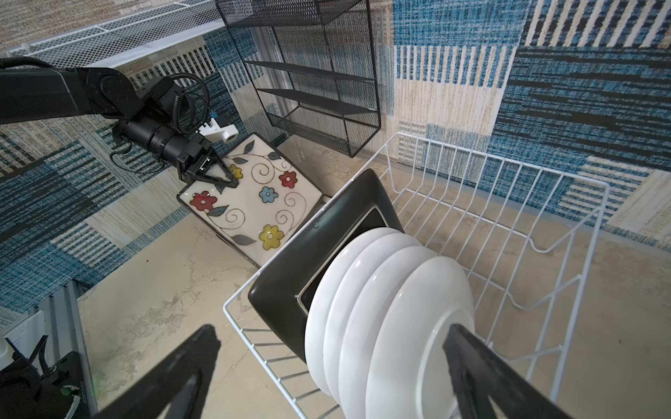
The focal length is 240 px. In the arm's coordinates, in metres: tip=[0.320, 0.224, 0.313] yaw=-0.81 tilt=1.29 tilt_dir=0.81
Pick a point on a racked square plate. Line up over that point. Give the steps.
Racked square plate: pixel (327, 246)
Spot straight below the gripper: (364, 409)
Offset right in the picture ~ -0.021 m
Offset up in the picture ~ 0.124 m
Picture right, in the arm's axes = (cos(yaw), sin(yaw)) = (cos(-0.81), sin(-0.81)) = (0.689, -0.724)
Picture up, in the arm's axes = (-sin(yaw), cos(yaw)) = (0.724, 0.689)
Move = offset right * picture right + offset up * picture up = -0.021 * (0.689, -0.724) + 0.124 * (0.724, 0.689) = (0.075, 0.101) m
Target = tip + move = (0.320, 0.224) + (0.075, 0.101) = (0.395, 0.325) m
Length of the move = sqrt(0.075**2 + 0.101**2) = 0.126 m
Lined up to begin with (within 0.02 m)? 0.126 >= 0.02, so no
